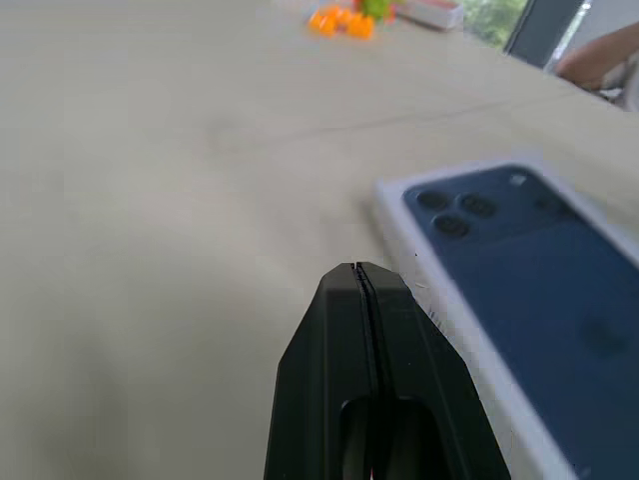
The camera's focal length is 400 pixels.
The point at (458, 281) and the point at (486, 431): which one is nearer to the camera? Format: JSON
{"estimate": "point at (486, 431)"}
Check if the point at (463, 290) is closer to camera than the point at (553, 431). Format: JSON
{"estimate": false}
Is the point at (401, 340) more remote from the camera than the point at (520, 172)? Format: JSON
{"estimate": false}
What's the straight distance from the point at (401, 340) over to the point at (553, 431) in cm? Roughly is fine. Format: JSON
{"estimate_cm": 7}
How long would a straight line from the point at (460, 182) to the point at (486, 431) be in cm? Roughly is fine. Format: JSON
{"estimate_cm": 15}
